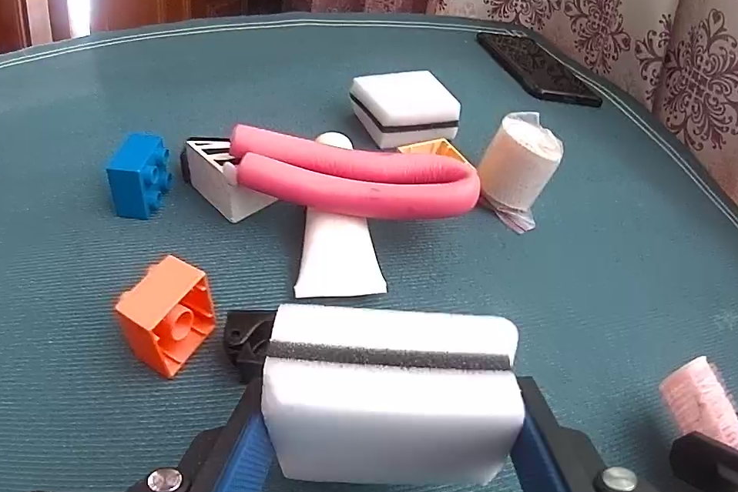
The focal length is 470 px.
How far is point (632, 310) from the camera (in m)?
0.216
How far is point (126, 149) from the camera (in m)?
0.202
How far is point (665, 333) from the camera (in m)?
0.208
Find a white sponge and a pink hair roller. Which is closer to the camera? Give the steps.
White sponge: at (367, 394), depth ≈ 9.5 cm
Pink hair roller: at (350, 182), depth ≈ 20.0 cm
Compare the depths: 9.5 < 20.0
Closer to the camera: white sponge
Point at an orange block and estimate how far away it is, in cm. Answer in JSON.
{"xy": [166, 315], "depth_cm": 14.4}
